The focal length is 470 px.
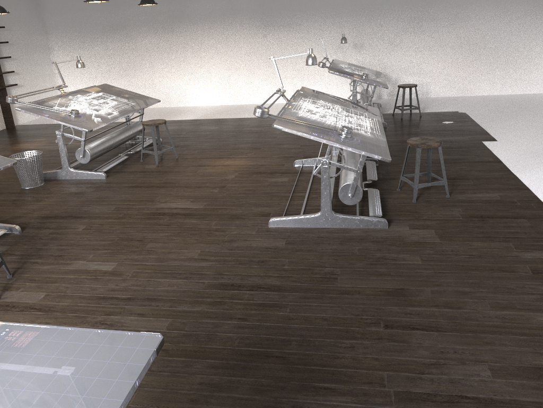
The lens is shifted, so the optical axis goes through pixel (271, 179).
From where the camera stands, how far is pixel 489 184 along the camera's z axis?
458cm

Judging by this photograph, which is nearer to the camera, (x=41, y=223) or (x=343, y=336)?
(x=343, y=336)

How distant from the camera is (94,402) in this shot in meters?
1.16

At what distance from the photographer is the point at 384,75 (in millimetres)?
9506

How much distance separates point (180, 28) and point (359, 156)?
6646 millimetres

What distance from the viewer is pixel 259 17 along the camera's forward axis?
9554 millimetres

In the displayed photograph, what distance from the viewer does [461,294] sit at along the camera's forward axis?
2.85 metres

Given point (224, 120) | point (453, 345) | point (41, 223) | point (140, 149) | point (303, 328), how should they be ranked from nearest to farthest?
point (453, 345) → point (303, 328) → point (41, 223) → point (140, 149) → point (224, 120)

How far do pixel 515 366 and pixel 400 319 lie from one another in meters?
0.61

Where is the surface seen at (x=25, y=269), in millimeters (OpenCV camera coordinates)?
(-1841, 674, 3518)

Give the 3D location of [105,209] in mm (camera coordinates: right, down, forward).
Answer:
(-1640, 292, 4632)

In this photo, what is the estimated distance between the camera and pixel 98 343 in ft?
4.52

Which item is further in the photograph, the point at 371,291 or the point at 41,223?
the point at 41,223

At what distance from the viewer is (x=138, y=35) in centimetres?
1010

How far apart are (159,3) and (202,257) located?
780 centimetres

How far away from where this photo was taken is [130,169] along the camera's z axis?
592cm

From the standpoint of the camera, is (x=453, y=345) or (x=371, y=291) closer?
(x=453, y=345)

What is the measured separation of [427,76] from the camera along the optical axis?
9375mm

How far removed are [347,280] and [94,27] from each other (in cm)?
924

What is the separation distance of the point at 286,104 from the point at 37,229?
2515 mm

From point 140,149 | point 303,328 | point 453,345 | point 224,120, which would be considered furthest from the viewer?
point 224,120

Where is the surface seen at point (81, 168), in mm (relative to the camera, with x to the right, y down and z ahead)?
(-2474, -146, 6111)

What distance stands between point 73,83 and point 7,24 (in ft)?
5.93
